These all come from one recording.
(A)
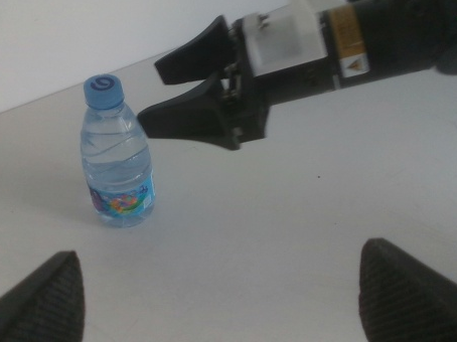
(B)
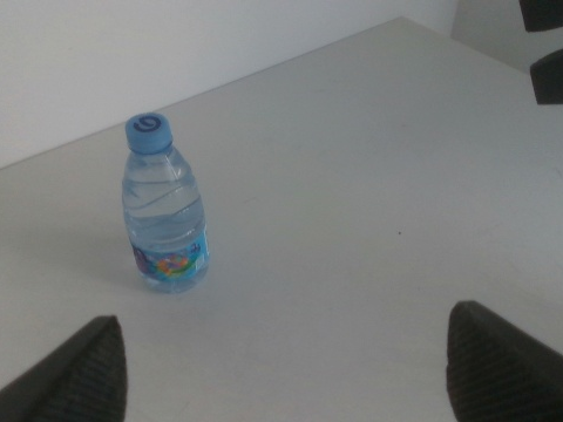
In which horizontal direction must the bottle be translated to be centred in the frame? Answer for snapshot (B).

Right.

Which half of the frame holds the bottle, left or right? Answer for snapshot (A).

Left.

